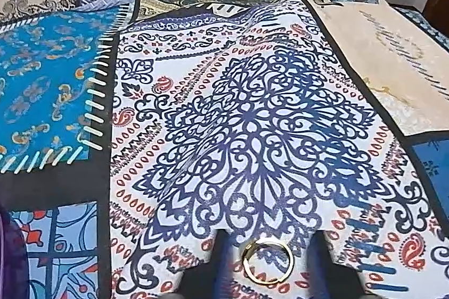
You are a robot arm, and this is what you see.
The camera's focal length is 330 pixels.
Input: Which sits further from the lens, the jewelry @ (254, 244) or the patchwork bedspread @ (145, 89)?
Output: the patchwork bedspread
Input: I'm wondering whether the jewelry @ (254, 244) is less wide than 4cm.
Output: yes
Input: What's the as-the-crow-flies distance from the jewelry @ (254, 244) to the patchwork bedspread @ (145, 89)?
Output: Roughly 148mm in a straight line.
